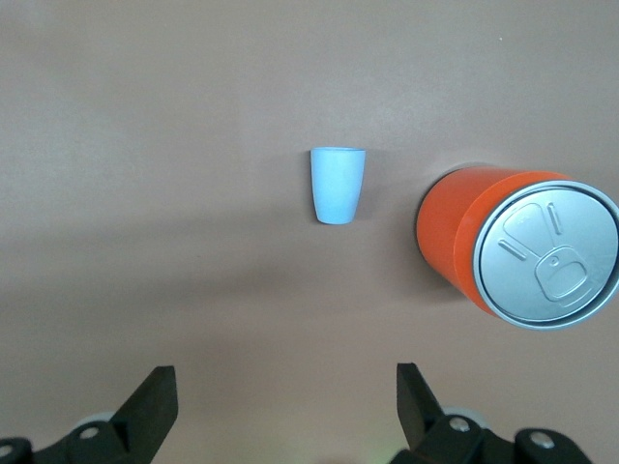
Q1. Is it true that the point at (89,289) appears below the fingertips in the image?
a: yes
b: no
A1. b: no

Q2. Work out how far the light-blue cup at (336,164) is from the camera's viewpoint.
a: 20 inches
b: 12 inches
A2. a: 20 inches

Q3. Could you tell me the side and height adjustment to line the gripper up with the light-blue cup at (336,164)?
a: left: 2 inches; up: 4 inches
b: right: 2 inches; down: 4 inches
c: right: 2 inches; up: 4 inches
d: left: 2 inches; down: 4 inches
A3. c: right: 2 inches; up: 4 inches

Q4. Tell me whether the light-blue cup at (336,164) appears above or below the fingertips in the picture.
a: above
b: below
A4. a: above

